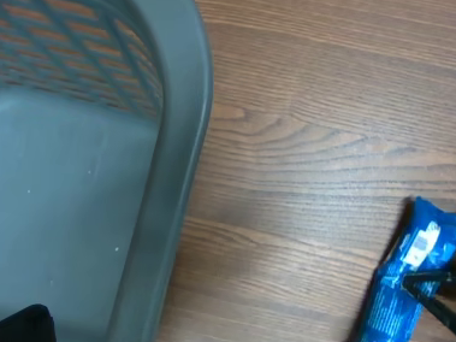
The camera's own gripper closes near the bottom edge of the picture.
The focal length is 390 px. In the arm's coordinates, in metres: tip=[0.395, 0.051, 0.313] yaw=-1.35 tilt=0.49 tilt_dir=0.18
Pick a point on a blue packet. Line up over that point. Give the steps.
Blue packet: at (436, 230)
Spot straight below the gripper: (246, 233)
Error right in the image ≈ 0.187 m
Error up in the image ≈ 0.007 m
Image right, in the arm's axes = (cos(yaw), sin(yaw)) = (cos(-1.35), sin(-1.35)) = (0.219, -0.976)
Image up, in the arm's axes = (-sin(yaw), cos(yaw)) = (0.976, 0.219)
Move = error right × image right + error up × image up = 0.187 × (0.219, -0.976) + 0.007 × (0.976, 0.219) = (0.048, -0.181) m
New position = tip + move = (0.395, 0.051) + (0.048, -0.181) = (0.443, -0.130) m
Length of the move = √(0.048² + (-0.181)²) = 0.187 m
Already lined up (within 0.02 m)? 0.187 ≥ 0.02, so no
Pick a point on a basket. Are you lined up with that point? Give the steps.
Basket: at (40, 70)
Spot straight below the gripper: (246, 233)
Error right in the image ≈ -0.177 m
Error up in the image ≈ 0.141 m
Image right, in the arm's axes = (cos(yaw), sin(yaw)) = (cos(-1.35), sin(-1.35)) = (0.219, -0.976)
Image up, in the arm's axes = (-sin(yaw), cos(yaw)) = (0.976, 0.219)
Move = error right × image right + error up × image up = -0.177 × (0.219, -0.976) + 0.141 × (0.976, 0.219) = (0.099, 0.204) m
New position = tip + move = (0.395, 0.051) + (0.099, 0.204) = (0.494, 0.255) m
Length of the move = √(0.099² + 0.204²) = 0.227 m
Lined up (within 0.02 m)? 0.227 ≥ 0.02, so no
